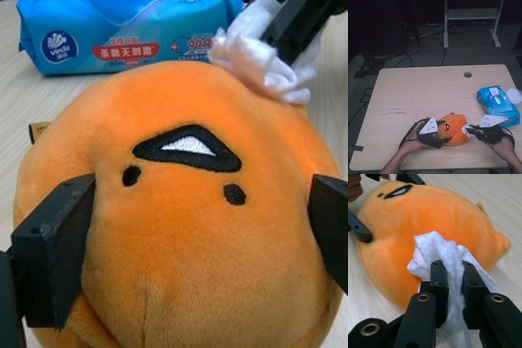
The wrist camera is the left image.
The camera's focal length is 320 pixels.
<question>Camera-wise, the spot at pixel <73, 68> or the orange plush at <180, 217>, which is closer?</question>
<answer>Closer: the orange plush at <180, 217></answer>
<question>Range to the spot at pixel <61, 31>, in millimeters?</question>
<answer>About 277 mm.</answer>
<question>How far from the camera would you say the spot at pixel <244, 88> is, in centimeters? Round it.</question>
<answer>About 12 cm.</answer>
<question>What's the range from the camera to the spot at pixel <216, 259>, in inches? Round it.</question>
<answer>3 in.</answer>
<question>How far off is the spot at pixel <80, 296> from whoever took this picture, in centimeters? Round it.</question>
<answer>Estimated at 8 cm.</answer>
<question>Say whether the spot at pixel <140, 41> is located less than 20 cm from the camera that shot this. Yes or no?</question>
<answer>no</answer>
